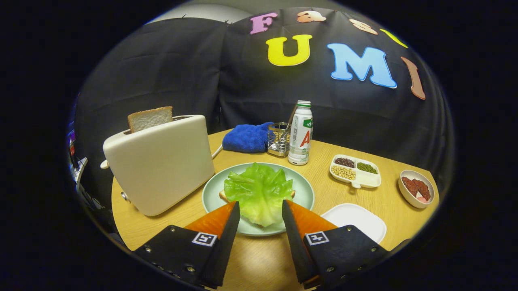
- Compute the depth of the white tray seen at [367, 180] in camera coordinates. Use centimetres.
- It's about 25.7 centimetres away.
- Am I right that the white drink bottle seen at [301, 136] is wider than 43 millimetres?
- yes
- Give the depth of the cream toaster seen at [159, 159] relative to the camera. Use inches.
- The camera is 6.4 inches from the cream toaster seen at [159, 159].
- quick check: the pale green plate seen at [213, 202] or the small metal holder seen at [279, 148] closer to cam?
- The pale green plate is the nearer one.
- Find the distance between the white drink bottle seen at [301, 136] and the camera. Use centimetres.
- The white drink bottle seen at [301, 136] sits about 34.5 centimetres away.
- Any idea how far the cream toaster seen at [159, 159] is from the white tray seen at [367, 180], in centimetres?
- Around 45.3 centimetres.
